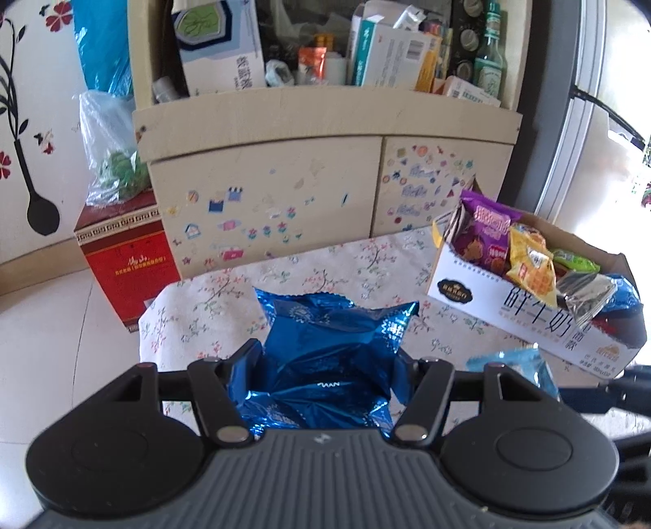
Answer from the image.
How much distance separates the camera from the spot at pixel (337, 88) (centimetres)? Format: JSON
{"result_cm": 28}
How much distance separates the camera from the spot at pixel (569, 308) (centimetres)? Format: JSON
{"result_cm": 22}
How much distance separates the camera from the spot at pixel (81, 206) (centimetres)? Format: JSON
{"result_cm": 65}
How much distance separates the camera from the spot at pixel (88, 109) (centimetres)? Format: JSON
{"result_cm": 36}
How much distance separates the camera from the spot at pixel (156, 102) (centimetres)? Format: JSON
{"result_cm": 24}
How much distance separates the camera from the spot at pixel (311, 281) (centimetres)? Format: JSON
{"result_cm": 35}
